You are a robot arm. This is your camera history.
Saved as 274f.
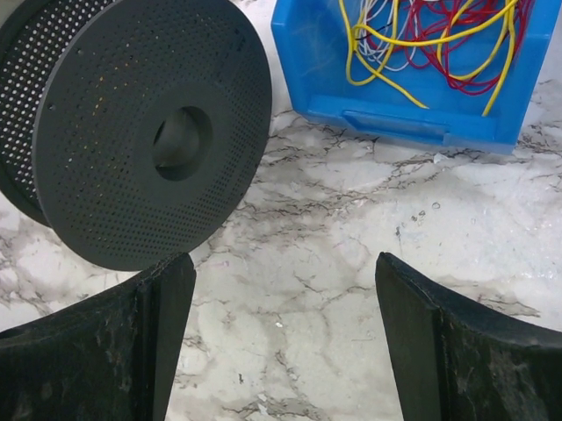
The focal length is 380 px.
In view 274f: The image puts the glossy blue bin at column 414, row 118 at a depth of twenty-five centimetres.
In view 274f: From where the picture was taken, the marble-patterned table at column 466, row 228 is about twenty-eight centimetres away.
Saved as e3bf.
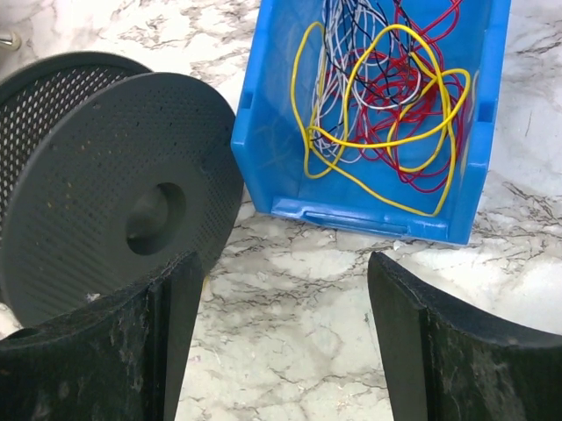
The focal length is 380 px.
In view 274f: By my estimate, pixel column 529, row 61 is eighteen centimetres from the camera.
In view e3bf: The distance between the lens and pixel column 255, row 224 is thirty-five centimetres.
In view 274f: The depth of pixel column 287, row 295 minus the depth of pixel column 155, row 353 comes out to twenty-three centimetres.
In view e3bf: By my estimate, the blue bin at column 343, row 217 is twenty-seven centimetres from the camera.
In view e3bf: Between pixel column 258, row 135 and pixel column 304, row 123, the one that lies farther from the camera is pixel column 304, row 123.
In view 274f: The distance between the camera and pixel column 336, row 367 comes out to thirty-one centimetres.
